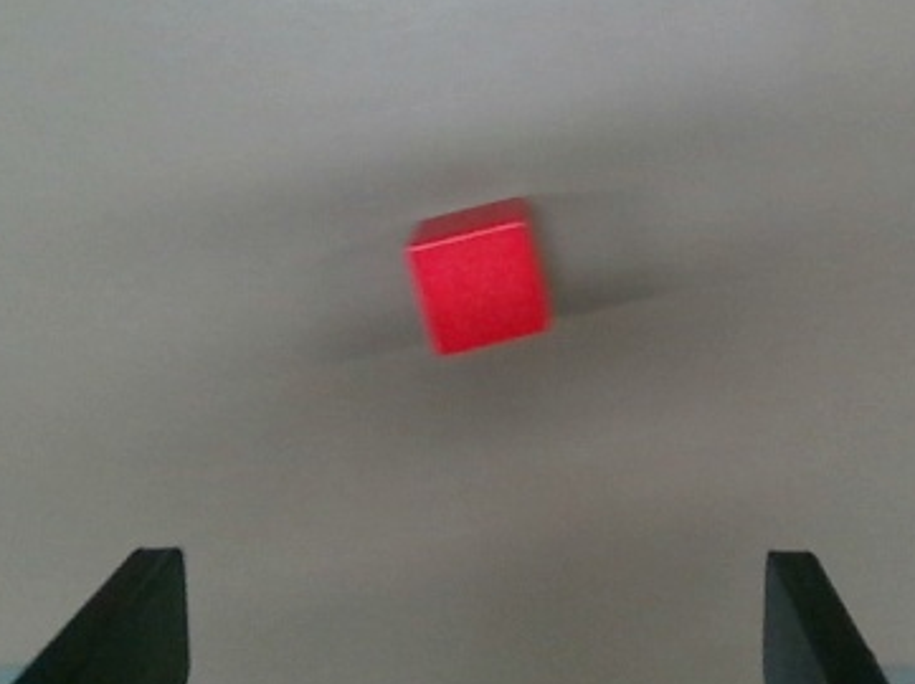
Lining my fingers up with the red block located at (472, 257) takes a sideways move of 0.018m to the left.
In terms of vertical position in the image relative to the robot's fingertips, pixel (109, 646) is further down.
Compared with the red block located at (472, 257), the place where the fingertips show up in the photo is lower.
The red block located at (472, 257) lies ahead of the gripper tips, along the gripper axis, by 0.238m.
